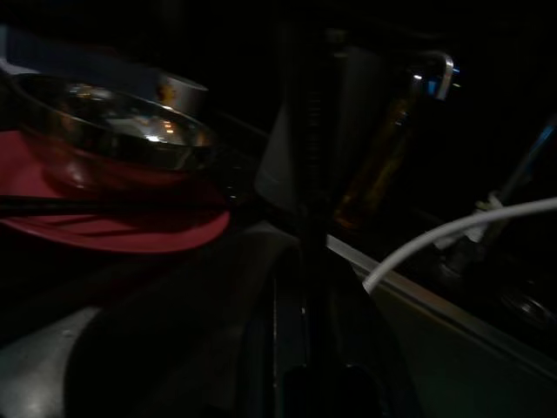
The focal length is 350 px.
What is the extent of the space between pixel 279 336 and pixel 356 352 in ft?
0.047

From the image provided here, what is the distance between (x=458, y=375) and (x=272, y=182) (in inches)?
12.96

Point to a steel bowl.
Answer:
(114,131)

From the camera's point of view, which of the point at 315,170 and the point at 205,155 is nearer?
the point at 315,170

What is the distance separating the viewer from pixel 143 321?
306 mm

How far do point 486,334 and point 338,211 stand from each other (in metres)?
0.235

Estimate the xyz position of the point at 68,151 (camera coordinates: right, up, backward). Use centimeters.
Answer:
(-14.8, 3.4, -24.2)

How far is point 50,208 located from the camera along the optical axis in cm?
23.5

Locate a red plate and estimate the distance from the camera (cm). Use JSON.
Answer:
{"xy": [114, 222], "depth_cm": 27.1}

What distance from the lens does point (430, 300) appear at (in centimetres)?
43.7

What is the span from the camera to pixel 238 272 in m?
0.437

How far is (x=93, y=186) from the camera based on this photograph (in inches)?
10.46

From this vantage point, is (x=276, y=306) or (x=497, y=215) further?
(x=497, y=215)

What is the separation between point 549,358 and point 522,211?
0.664 ft

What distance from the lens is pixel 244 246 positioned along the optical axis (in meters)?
0.432

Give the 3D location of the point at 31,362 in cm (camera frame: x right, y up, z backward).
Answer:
(-14.3, -9.4, -19.9)

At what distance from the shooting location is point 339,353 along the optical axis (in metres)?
0.063

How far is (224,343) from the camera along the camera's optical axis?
463 millimetres

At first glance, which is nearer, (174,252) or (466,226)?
(174,252)
